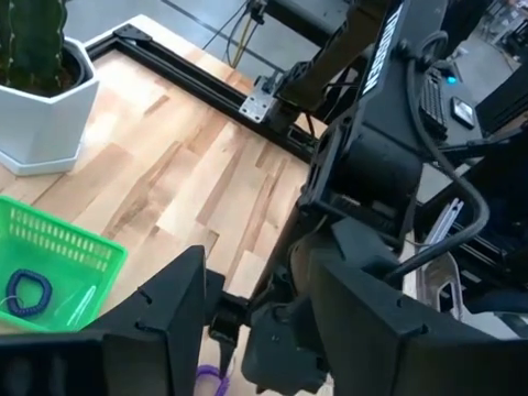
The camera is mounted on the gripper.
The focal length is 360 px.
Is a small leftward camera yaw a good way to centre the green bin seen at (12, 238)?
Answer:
Yes.
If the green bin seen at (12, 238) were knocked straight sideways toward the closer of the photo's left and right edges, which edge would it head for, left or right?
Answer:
Left.
